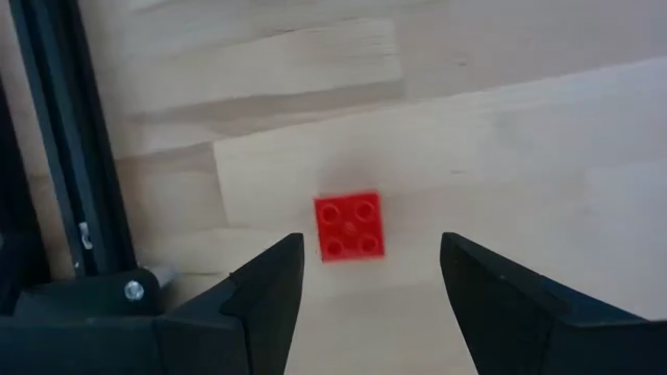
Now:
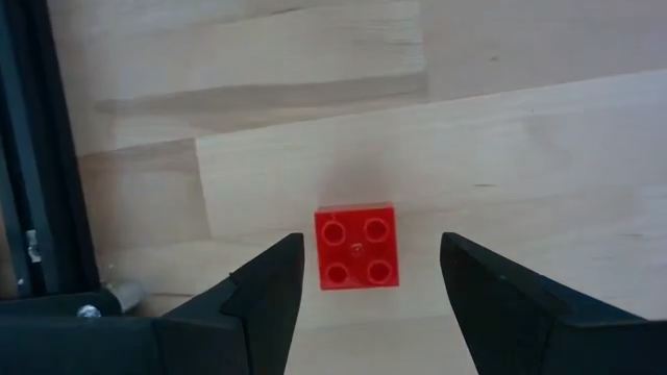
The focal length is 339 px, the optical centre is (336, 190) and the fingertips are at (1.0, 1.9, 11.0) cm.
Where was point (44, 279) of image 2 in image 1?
[95, 262]
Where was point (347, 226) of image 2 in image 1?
[341, 209]
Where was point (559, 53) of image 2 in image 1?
[518, 58]
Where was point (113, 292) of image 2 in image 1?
[151, 271]
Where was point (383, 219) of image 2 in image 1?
[370, 202]
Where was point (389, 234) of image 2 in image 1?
[376, 215]
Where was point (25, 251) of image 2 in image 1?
[79, 240]
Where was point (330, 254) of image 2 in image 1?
[328, 232]
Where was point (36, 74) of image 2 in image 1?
[81, 94]
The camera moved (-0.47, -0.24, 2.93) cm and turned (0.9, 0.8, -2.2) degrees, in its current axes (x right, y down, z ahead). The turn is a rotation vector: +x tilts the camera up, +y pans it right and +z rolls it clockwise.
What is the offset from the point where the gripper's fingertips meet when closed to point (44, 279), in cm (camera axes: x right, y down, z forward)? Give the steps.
Match in image 1: (95, 262)
Lens distortion: small
Corrected for the turn = (95, 262) rotated by (-0.9, -0.8, 2.2) degrees = (84, 259)
Parallax in x = 84 - 44 = 40 px
Pixels from centre = 84 - 336 = -252 px
Depth = (focal length * move right - pixels from centre * move ahead) / parallax = (339 * (-0.47) - (-252) * 2.93) / 40 = (-159.33 - (-738.36)) / 40 = 579.03 / 40 = 14.5 cm
Right of the camera ≈ -12.7 cm
Down from the camera ≈ 3.9 cm
From the fingertips = (right, down, depth) - fingertips = (-12.7, 3.9, 14.5) - (1.0, 1.9, 11.0) = (-13.7, 2.0, 3.5) cm
Between the fingers? no
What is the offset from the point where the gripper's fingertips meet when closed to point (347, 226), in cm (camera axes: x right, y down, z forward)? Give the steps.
Match in image 1: (341, 209)
Lens distortion: small
Corrected for the turn = (341, 209) rotated by (-0.9, -0.8, 2.2) degrees = (335, 214)
Parallax in x = 335 - 347 = -12 px
Pixels from centre = 335 - 336 = -1 px
Depth = (focal length * move right - pixels from centre * move ahead) / parallax = (339 * (-0.47) - (-1) * 2.93) / (-12) = (-159.33 - (-2.93)) / (-12) = -156.4 / (-12) = 13.0 cm
Right of the camera = (x - centre x) * depth / focal length = (347 - 336) * 13.0 / 339 = 0.4 cm
Down from the camera = (y - centre y) * depth / focal length = (226 - 190) * 13.0 / 339 = 1.4 cm
From the fingertips = (right, down, depth) - fingertips = (0.4, 1.4, 13.0) - (1.0, 1.9, 11.0) = (-0.6, -0.5, 2.0) cm
Between the fingers? no
